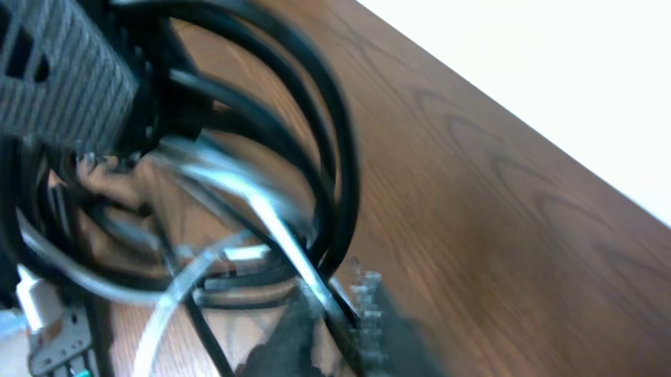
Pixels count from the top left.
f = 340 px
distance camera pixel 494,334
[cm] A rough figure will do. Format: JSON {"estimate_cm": 42}
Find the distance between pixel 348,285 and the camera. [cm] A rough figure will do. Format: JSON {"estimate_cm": 46}
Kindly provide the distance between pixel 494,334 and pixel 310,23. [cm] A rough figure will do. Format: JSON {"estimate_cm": 75}
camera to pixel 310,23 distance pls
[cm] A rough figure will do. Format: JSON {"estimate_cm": 83}
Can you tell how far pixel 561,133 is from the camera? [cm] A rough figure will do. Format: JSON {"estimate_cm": 56}
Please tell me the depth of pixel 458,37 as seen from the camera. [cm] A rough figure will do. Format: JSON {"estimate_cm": 64}
